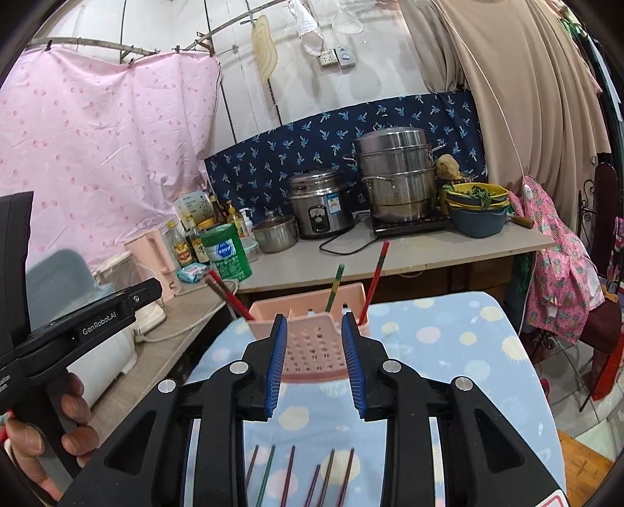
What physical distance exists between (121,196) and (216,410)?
95.9cm

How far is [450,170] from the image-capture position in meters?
0.775

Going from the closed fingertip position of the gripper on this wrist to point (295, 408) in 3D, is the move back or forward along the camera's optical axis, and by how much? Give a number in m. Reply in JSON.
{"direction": "forward", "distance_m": 0.215}

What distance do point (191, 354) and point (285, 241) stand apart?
0.561 meters

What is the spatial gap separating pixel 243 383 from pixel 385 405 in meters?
0.046

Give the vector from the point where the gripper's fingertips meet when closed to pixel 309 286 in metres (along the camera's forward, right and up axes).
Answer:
(0.586, -0.015, -0.036)

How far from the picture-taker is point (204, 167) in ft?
3.935

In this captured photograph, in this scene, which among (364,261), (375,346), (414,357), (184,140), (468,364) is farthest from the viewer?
(184,140)

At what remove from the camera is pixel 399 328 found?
1.494 ft

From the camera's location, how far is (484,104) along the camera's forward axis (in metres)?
0.681

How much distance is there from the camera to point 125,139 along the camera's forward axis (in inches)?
26.15

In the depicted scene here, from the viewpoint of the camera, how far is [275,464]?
0.251 meters

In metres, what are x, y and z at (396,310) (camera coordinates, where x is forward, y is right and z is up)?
(0.512, 0.184, -0.107)

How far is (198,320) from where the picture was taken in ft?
1.832

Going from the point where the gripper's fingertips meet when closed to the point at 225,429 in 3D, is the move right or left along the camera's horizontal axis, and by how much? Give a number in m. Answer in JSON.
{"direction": "left", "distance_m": 0.024}

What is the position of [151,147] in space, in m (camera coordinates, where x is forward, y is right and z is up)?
(0.835, -0.746, 0.527)

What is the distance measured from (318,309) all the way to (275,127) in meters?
1.119

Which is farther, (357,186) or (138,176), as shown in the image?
(357,186)

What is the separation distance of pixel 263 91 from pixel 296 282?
1084 mm

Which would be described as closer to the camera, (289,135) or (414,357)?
(414,357)

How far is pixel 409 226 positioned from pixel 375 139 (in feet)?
1.024

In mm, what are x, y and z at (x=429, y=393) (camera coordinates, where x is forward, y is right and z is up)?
(66, 39, -44)

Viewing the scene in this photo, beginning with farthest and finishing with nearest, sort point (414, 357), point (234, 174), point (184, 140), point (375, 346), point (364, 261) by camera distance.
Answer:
1. point (234, 174)
2. point (184, 140)
3. point (364, 261)
4. point (414, 357)
5. point (375, 346)

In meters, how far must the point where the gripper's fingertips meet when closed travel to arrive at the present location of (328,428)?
0.267

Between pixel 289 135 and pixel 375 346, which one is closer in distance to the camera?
pixel 375 346

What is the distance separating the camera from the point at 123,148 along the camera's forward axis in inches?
26.01

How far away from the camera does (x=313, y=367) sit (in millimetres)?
378
